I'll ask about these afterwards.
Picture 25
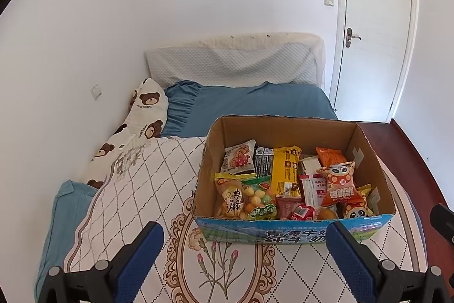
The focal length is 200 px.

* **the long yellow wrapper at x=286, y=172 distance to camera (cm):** 39.4
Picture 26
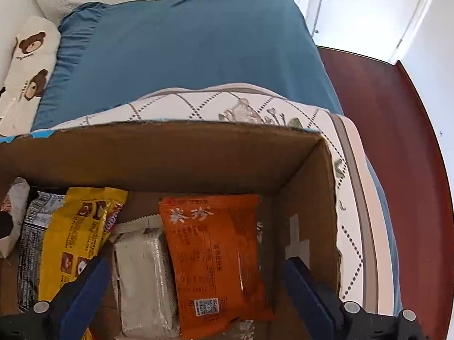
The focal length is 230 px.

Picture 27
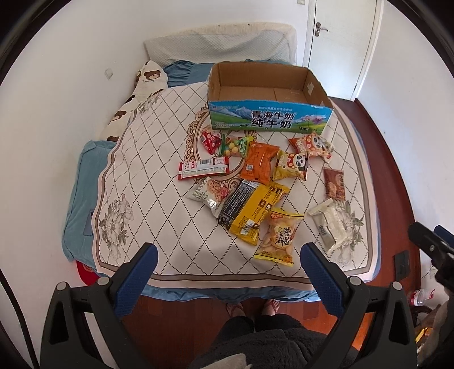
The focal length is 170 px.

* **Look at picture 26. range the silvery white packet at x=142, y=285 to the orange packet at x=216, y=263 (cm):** 6.2
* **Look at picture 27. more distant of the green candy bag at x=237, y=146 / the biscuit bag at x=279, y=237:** green candy bag
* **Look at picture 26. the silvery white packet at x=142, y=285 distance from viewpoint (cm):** 17.3
